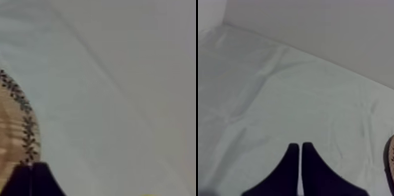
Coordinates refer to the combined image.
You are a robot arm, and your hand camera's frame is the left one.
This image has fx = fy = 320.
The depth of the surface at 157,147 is 676 mm.
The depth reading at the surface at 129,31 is 647 mm.
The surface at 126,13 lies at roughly 638 mm from the camera.
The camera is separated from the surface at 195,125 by 627 mm.
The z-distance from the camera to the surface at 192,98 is 617 mm.
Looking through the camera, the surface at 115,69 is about 689 mm away.
